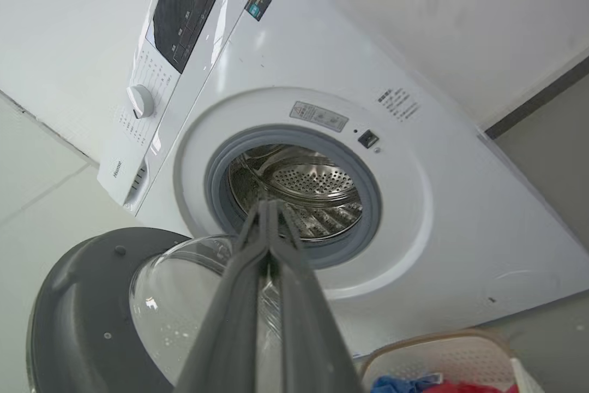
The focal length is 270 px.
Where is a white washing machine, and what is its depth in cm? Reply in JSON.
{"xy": [278, 111], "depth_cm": 41.5}
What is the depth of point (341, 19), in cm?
30.9
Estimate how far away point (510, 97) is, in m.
0.776
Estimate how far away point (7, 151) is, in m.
1.180
